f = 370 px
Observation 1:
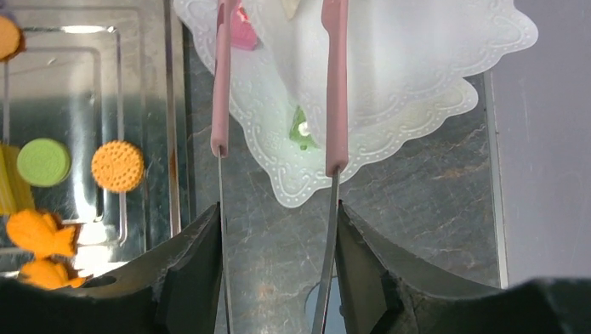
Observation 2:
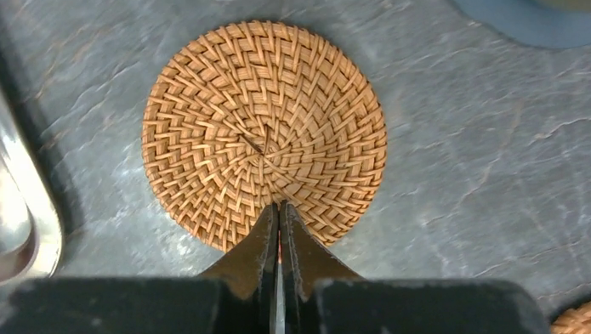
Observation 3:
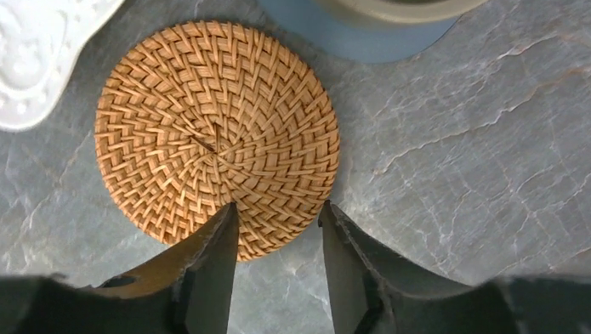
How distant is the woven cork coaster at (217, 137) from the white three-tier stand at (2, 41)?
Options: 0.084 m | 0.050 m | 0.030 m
0.084 m
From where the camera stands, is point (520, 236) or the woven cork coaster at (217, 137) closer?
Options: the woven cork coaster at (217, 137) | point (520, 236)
the woven cork coaster at (217, 137)
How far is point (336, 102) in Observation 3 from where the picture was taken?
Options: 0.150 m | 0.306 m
0.150 m
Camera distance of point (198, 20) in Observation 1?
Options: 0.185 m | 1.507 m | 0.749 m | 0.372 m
0.372 m
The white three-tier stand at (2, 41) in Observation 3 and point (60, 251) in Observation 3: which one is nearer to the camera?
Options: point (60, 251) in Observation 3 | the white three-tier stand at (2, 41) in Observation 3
the white three-tier stand at (2, 41) in Observation 3
